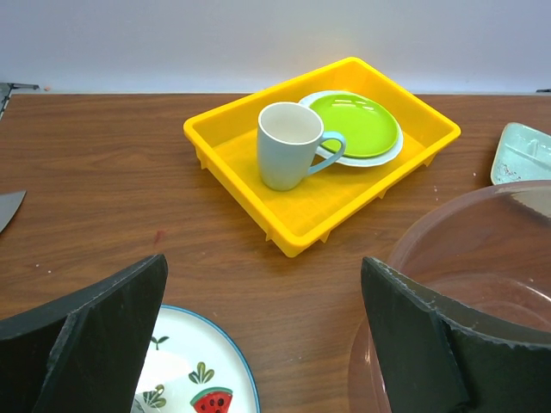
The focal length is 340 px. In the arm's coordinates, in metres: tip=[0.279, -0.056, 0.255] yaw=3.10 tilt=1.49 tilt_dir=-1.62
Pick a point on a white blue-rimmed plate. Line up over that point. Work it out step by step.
White blue-rimmed plate: at (195, 370)
Where the gripper would land: (245, 364)
Gap right in the picture ≈ -0.044 m
Gap up in the picture ≈ -0.004 m
Picture right, in the arm's axes = (cos(yaw), sin(yaw)) = (cos(3.10), sin(3.10)) = (-0.999, 0.042)
Picture up, in the arm's axes = (-sin(yaw), cos(yaw)) = (-0.042, -0.999)
Move = gap right * picture right + gap up * picture up = -0.044 * (-0.999, 0.042) + (-0.004) * (-0.042, -0.999) = (0.044, 0.002) m
Target = tip + move = (0.279, -0.056) + (0.044, 0.002) = (0.323, -0.054) m
Distance to move = sqrt(0.044^2 + 0.002^2) = 0.044 m
Lined up before the move (within 0.02 m)? 0.044 >= 0.02, so no
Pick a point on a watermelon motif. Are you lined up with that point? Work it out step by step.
Watermelon motif: at (215, 399)
Where the gripper would land: (245, 364)
Gap right in the picture ≈ -0.024 m
Gap up in the picture ≈ -0.027 m
Picture right, in the arm's axes = (cos(yaw), sin(yaw)) = (cos(3.10), sin(3.10)) = (-0.999, 0.042)
Picture up, in the arm's axes = (-sin(yaw), cos(yaw)) = (-0.042, -0.999)
Move = gap right * picture right + gap up * picture up = -0.024 * (-0.999, 0.042) + (-0.027) * (-0.042, -0.999) = (0.025, 0.026) m
Target = tip + move = (0.279, -0.056) + (0.025, 0.026) = (0.304, -0.030) m
Distance to move = sqrt(0.025^2 + 0.026^2) = 0.036 m
Lined up (within 0.02 m)? 0.036 >= 0.02, so no
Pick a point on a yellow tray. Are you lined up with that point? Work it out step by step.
Yellow tray: at (299, 217)
Where the gripper would land: (245, 364)
Gap right in the picture ≈ 0.065 m
Gap up in the picture ≈ 0.204 m
Picture right, in the arm's axes = (cos(yaw), sin(yaw)) = (cos(3.10), sin(3.10)) = (-0.999, 0.042)
Picture up, in the arm's axes = (-sin(yaw), cos(yaw)) = (-0.042, -0.999)
Move = gap right * picture right + gap up * picture up = 0.065 * (-0.999, 0.042) + 0.204 * (-0.042, -0.999) = (-0.074, -0.201) m
Target = tip + move = (0.279, -0.056) + (-0.074, -0.201) = (0.205, -0.257) m
Distance to move = sqrt((-0.074)^2 + (-0.201)^2) = 0.214 m
Lined up (within 0.02 m)? 0.214 >= 0.02, so no
